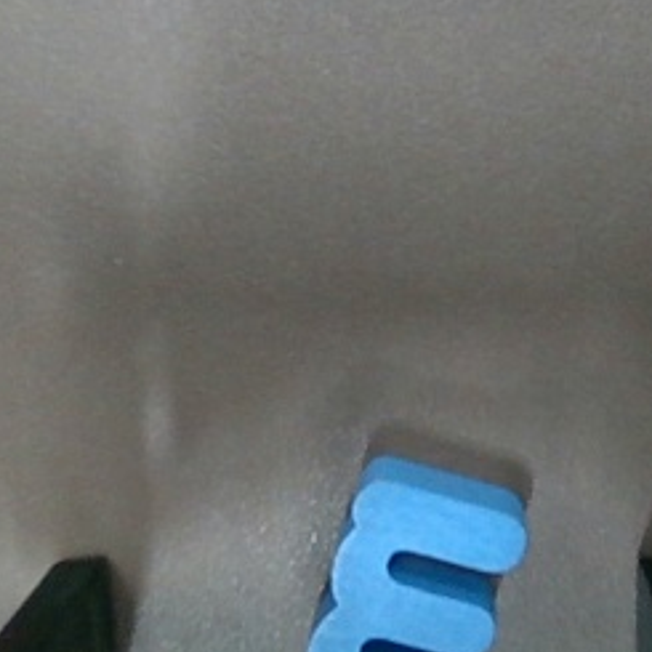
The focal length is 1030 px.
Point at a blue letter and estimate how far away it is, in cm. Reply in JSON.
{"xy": [416, 597], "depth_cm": 13.8}
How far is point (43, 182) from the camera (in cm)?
13.8
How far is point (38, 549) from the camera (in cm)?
15.0
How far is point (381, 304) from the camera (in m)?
0.141
